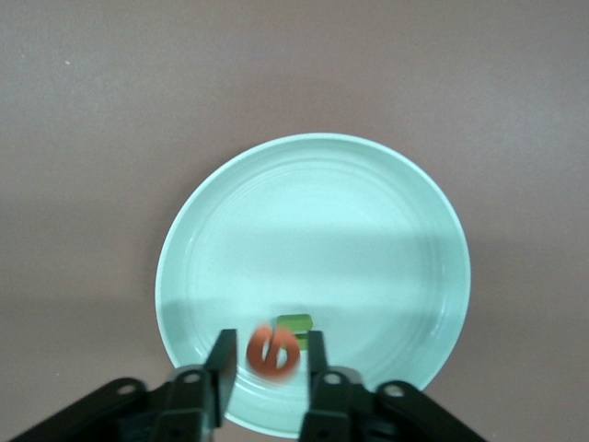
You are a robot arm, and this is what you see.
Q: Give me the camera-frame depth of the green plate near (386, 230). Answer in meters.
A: 0.238 m
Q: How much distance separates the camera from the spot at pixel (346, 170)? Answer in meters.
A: 0.224 m
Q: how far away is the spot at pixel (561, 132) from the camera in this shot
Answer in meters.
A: 0.249 m
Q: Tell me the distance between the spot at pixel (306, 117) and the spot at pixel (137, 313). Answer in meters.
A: 0.170 m
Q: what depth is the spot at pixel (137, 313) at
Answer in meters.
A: 0.236 m
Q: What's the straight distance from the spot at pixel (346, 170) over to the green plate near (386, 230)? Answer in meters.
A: 0.050 m
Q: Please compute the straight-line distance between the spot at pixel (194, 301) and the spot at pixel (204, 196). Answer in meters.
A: 0.070 m
